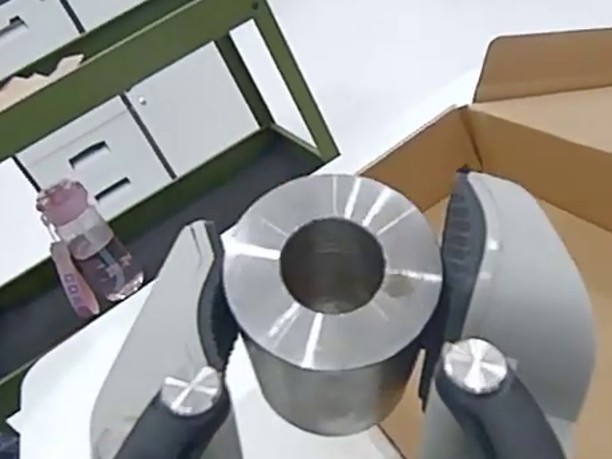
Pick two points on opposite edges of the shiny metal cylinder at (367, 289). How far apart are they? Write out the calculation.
Actual size ≈ 3.6 cm
Opposite edges: (242, 337), (439, 262)
Apparent size = √((439 - 242)² + (337 - 262)²) = 211 px
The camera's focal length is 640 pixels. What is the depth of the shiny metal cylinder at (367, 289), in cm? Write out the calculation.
Distance from the camera = focal length × actual size / apparent size = 640 × 3.6 / 211 = 10.9 cm
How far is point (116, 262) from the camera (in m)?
1.02
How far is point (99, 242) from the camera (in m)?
0.99
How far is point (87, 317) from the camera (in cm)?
101.1
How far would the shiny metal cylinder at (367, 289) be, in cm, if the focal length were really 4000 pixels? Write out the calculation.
Distance from the camera = focal length × actual size / apparent size = 4000 × 3.6 / 211 = 68.2 cm
